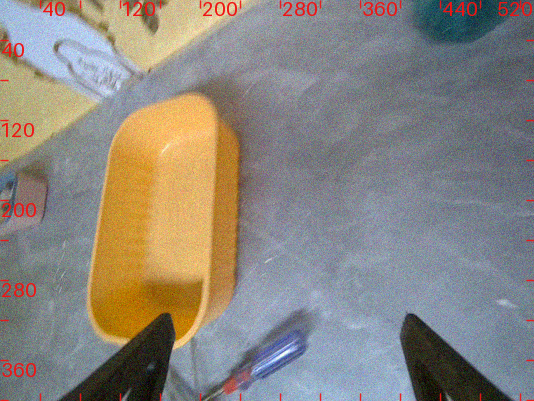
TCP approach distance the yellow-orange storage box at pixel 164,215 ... 22 cm
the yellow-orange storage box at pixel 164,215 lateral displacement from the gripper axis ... Left: 16 cm
